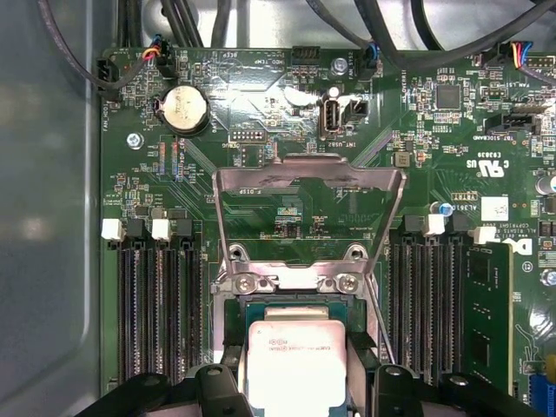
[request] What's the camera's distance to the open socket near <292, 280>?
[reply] That's 15.6 centimeters.
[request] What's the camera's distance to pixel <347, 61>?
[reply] That's 16.1 centimeters.
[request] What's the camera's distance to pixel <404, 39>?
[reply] That's 17.5 centimeters.
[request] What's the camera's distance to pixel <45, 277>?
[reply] That's 12.5 centimeters.
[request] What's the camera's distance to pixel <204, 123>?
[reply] That's 15.7 centimeters.
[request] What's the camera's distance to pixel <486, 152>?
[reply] That's 16.3 centimeters.
